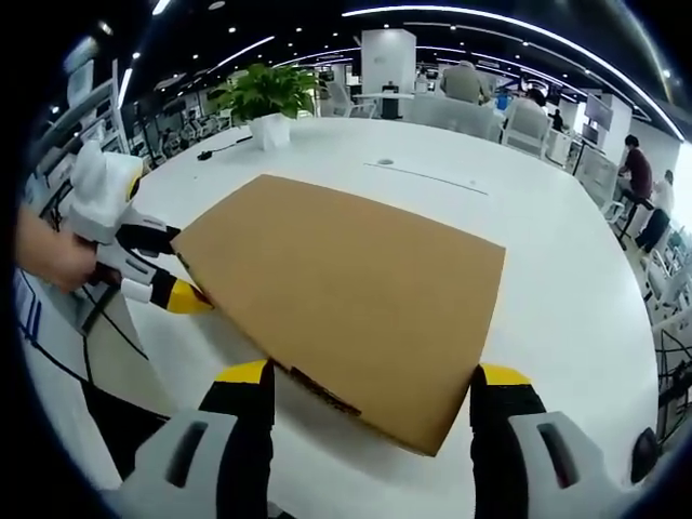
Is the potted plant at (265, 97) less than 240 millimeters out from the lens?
No

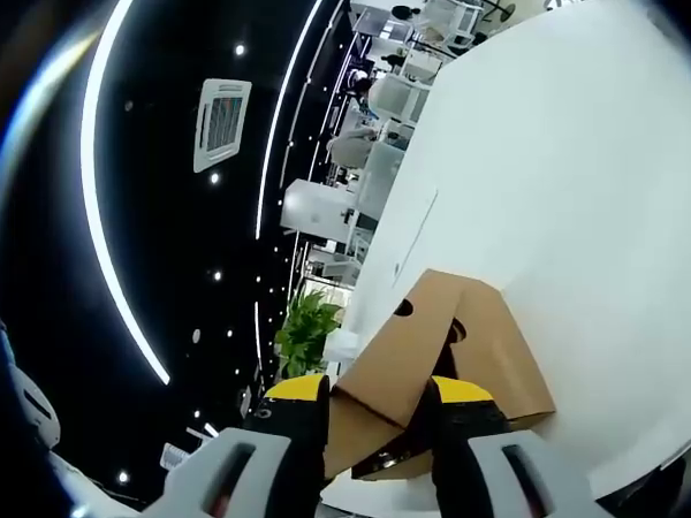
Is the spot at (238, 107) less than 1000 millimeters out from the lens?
No

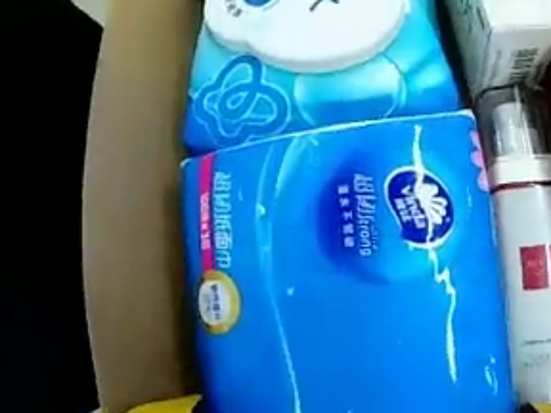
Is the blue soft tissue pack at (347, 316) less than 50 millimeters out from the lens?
No

